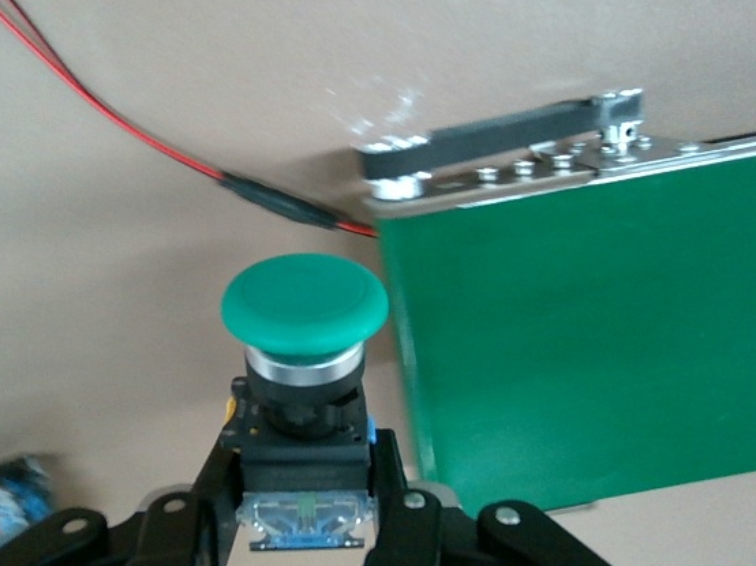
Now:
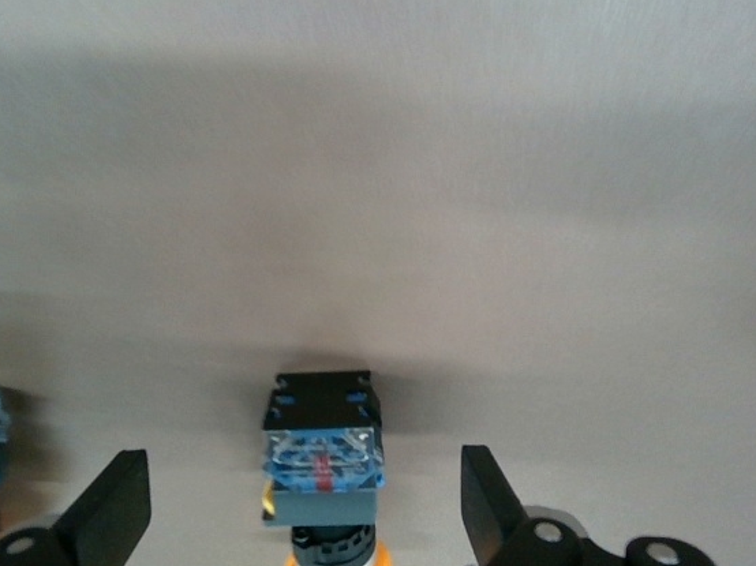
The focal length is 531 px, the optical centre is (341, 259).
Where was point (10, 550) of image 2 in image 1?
on the gripper
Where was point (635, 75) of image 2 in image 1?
[73, 268]
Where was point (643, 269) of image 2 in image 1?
[143, 357]
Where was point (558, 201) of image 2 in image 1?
[73, 336]
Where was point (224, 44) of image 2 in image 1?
out of view
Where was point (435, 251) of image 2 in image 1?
[25, 378]
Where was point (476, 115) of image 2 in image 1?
[5, 308]
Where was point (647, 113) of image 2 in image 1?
[91, 283]
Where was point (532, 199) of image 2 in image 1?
[59, 339]
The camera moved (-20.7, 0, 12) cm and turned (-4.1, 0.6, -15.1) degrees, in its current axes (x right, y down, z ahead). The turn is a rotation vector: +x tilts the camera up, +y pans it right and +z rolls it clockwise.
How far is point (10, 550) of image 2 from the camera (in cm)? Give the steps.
Match in image 1: it moves with the camera, so can't triangulate
Depth ≈ 10.1 cm
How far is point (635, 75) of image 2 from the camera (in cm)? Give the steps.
Match in image 1: (73, 268)
Lens distortion: small
With the camera's turn undone = (73, 268) rotated by (4.1, -0.6, 15.1) degrees = (76, 159)
Disparity in x = 76 - 635 = -559 px
Pixels from centre = 76 - 341 = -265 px
Depth = (focal length * move right - pixels from centre * move ahead) / disparity = (531 * (-20.7) - (-265) * 12) / (-559) = (-10991.7 - (-3180)) / (-559) = -7811.7 / (-559) = 14.0 cm
